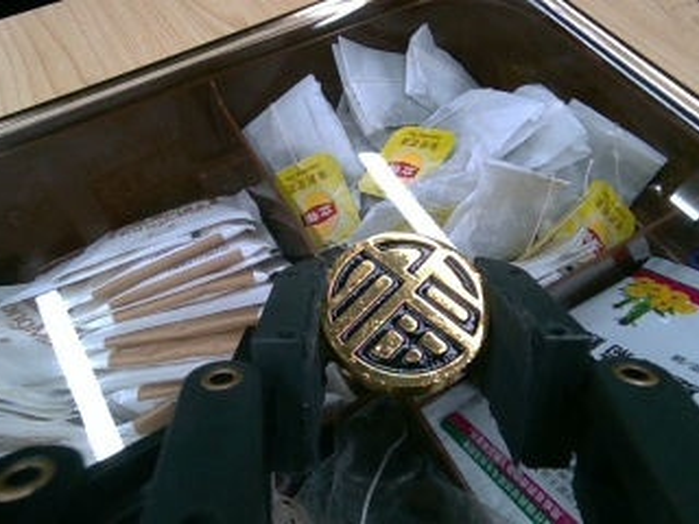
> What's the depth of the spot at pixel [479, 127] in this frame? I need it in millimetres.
Roughly 162 mm from the viewpoint.
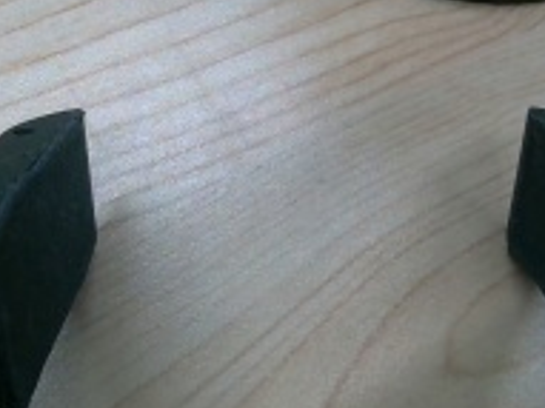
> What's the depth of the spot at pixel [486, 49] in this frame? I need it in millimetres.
Roughly 119 mm from the viewpoint.
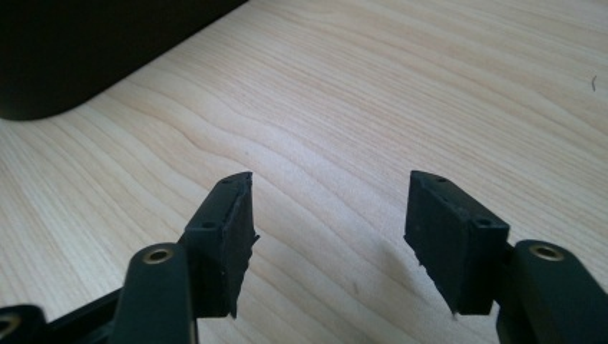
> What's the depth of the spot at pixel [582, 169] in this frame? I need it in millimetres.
Roughly 131 mm from the viewpoint.
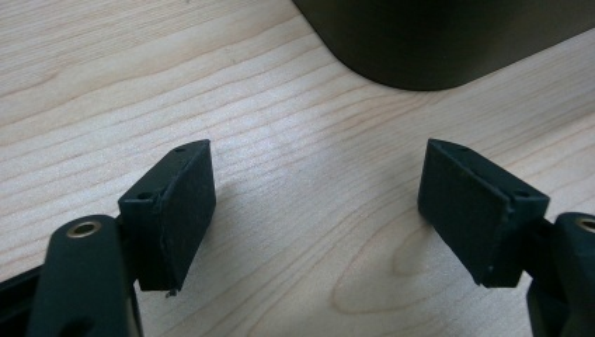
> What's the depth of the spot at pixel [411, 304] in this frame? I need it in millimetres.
Roughly 90 mm from the viewpoint.
